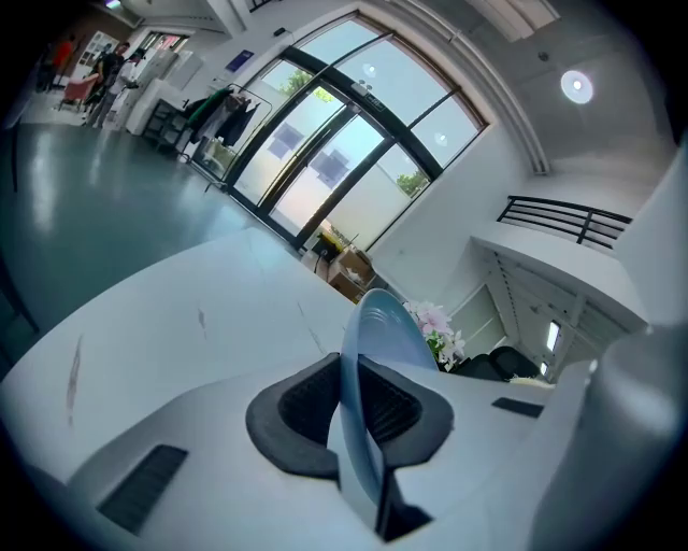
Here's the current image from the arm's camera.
Q1. Check which of the spot at pixel (467, 166) and the spot at pixel (454, 297) is farther from the camera.
A1. the spot at pixel (454, 297)

Q2. So which is further, the spot at pixel (484, 336) or the spot at pixel (415, 278)?
A2. the spot at pixel (484, 336)

Q3. depth from camera for the spot at pixel (463, 156)
Use metres.
A3. 1.95 m

